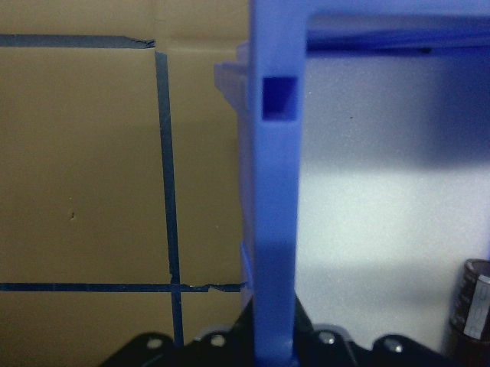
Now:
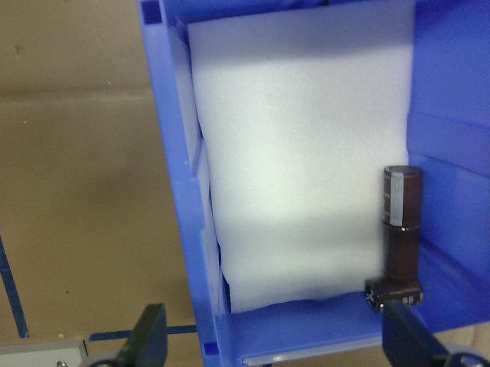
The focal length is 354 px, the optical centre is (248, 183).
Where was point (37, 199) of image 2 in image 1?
out of view
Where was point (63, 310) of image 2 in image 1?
out of view
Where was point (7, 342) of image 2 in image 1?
out of view
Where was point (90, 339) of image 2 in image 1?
out of view
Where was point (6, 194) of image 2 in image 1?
out of view
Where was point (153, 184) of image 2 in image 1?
out of view
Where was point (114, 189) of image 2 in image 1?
out of view
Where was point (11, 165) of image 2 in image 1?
out of view
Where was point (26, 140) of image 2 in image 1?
out of view
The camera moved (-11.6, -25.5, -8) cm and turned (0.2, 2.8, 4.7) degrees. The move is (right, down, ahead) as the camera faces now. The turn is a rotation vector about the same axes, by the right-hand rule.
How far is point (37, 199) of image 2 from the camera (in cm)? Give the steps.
Same point in image 1: out of view, so can't triangulate
Depth by eye ≈ 31.4 cm
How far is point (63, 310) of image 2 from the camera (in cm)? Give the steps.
Same point in image 1: out of view, so can't triangulate
Depth by eye ≈ 34.9 cm
